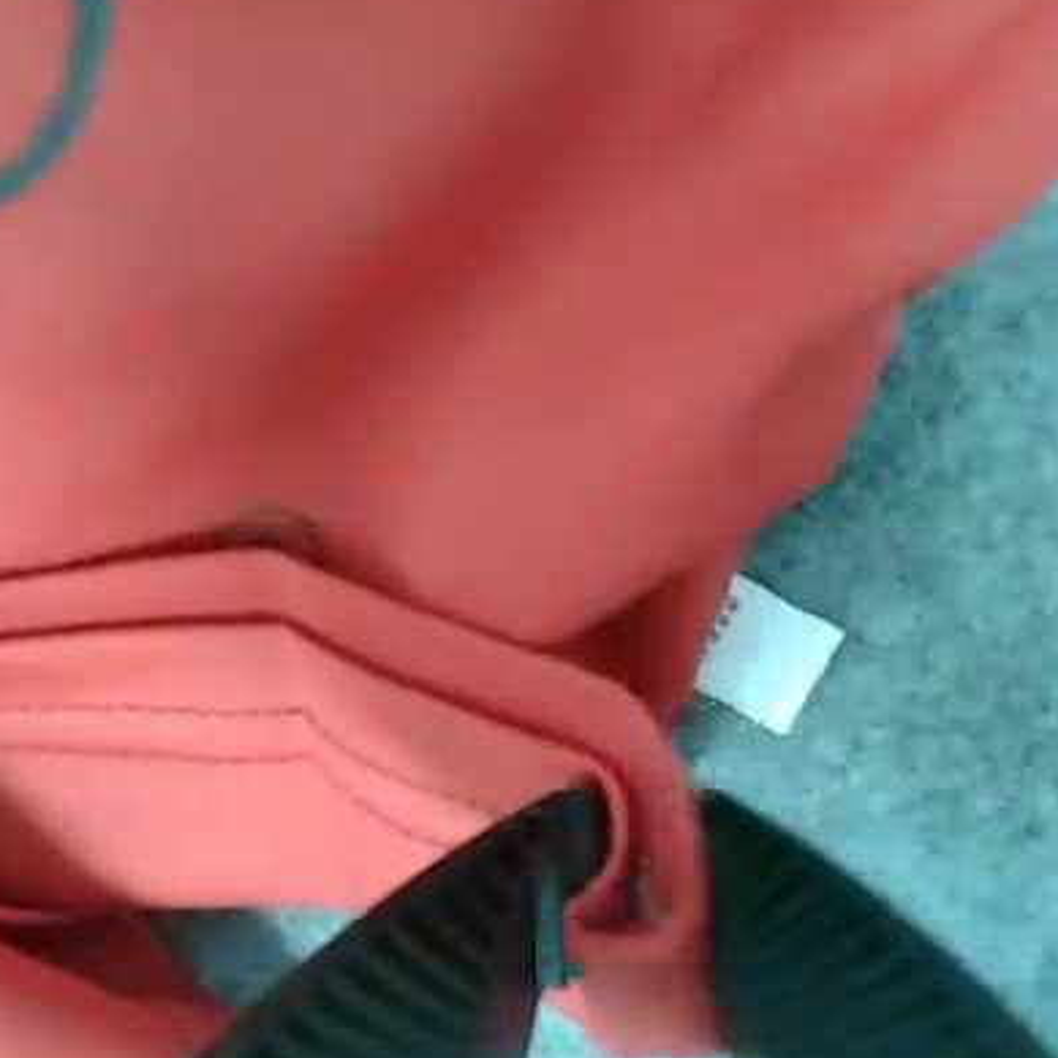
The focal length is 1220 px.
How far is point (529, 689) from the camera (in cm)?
12.5
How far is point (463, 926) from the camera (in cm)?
10.7
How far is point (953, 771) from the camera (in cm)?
14.6
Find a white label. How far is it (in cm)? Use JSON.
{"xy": [765, 656], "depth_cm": 14.2}
